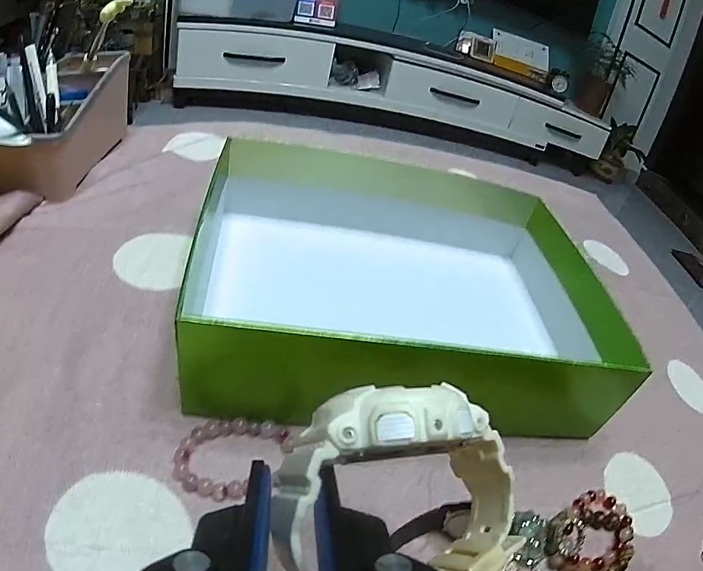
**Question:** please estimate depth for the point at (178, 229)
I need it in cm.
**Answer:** The depth is 35.9 cm.

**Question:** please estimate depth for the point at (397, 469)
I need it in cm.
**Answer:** The depth is 24.0 cm.

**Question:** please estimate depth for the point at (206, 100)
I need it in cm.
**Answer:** The depth is 175.0 cm.

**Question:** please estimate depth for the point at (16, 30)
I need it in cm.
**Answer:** The depth is 246.5 cm.

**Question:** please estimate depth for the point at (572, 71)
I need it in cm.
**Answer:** The depth is 211.2 cm.

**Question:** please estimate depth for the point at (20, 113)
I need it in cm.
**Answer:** The depth is 30.6 cm.

